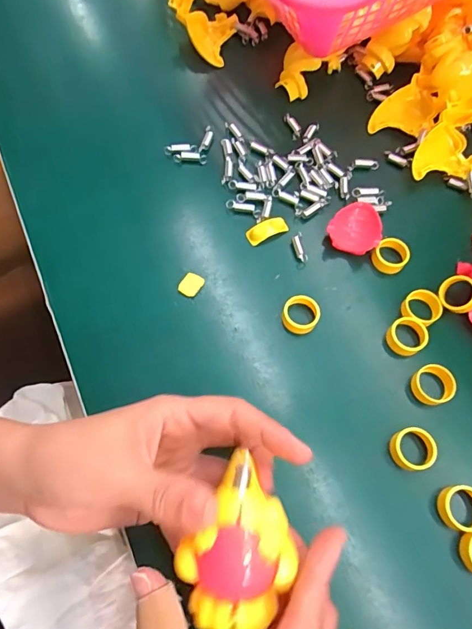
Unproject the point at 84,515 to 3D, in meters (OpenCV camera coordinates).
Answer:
(-0.076, 0.101, 0.216)

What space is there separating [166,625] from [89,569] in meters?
0.179

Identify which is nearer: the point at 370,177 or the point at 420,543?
the point at 420,543

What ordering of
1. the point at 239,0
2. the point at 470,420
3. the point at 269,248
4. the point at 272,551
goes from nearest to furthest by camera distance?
1. the point at 272,551
2. the point at 470,420
3. the point at 269,248
4. the point at 239,0

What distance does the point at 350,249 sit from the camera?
324 mm

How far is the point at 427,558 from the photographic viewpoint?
0.254 metres

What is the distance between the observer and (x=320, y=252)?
33.6cm

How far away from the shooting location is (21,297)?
22.99 inches

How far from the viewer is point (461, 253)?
34.0 centimetres

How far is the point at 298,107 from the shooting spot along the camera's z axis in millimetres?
404

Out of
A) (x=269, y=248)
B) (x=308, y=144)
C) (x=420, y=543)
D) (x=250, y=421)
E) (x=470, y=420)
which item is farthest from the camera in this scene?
(x=308, y=144)

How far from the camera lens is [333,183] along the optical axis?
0.355 meters

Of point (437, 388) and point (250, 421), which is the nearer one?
point (250, 421)

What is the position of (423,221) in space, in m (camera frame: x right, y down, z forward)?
(0.153, -0.076, 0.349)

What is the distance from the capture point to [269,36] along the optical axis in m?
0.439

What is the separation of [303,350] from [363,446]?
0.243 ft

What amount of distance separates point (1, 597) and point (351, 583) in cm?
22.3

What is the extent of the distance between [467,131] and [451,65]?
0.059m

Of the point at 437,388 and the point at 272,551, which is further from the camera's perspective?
the point at 437,388

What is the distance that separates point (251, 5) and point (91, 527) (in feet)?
1.614

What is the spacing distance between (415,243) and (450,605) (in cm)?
24.4

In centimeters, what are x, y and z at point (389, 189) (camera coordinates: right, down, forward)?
(12.9, -10.4, 35.8)

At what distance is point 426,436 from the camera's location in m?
0.266
